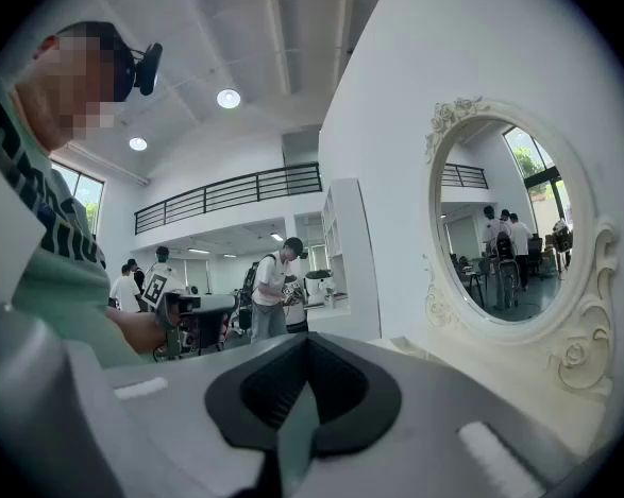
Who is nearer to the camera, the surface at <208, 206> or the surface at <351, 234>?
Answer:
surface at <351, 234>
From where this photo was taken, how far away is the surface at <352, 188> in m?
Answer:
1.3
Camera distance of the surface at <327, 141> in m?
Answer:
2.1
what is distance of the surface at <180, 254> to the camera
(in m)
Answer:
4.7
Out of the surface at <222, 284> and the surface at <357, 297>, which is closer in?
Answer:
surface at <357, 297>
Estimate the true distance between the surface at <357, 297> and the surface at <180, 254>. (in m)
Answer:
6.1
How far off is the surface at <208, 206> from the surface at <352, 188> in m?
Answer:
3.7
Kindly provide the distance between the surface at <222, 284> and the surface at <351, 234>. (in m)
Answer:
5.5
